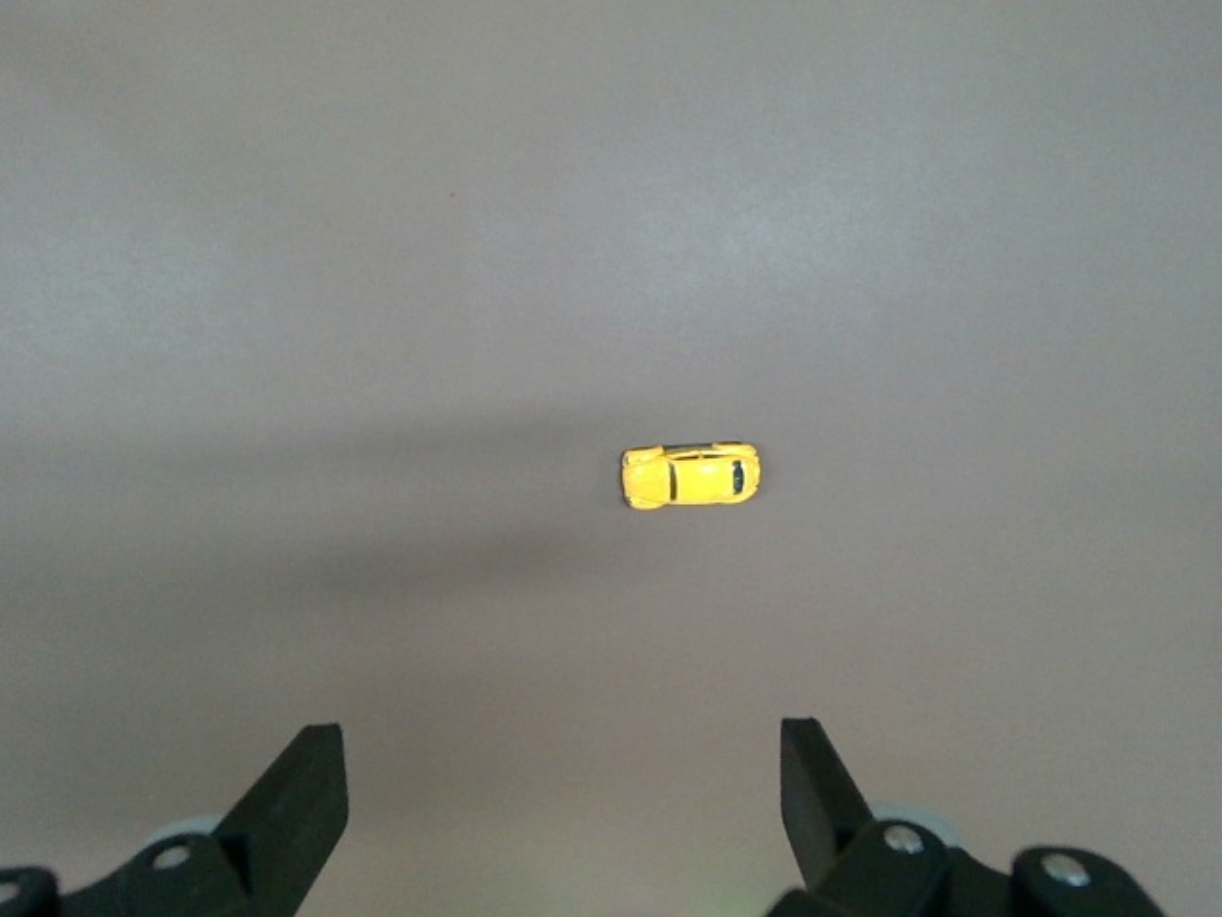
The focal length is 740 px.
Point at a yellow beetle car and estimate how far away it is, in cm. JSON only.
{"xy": [697, 472], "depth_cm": 56.0}
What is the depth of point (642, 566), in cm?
60.8
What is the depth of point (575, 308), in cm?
56.6
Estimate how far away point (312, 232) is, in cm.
55.9
